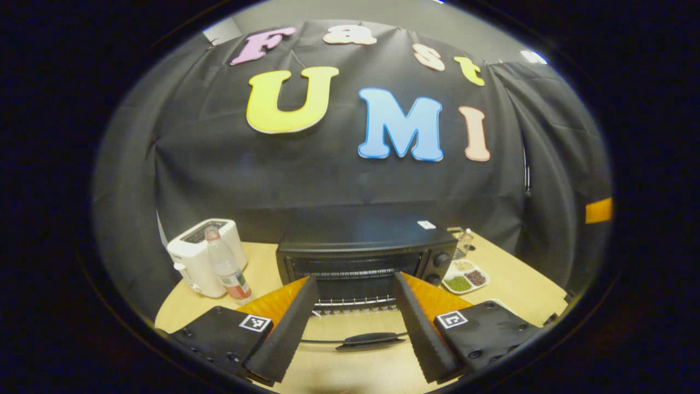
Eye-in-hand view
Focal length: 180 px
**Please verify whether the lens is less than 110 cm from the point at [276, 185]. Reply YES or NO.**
YES

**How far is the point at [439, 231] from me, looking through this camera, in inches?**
13.2 in

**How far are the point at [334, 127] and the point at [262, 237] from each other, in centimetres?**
53.5 cm

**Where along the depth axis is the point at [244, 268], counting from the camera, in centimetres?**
43.1 cm

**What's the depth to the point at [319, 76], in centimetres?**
49.3 cm

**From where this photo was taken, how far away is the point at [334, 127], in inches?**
20.8 in

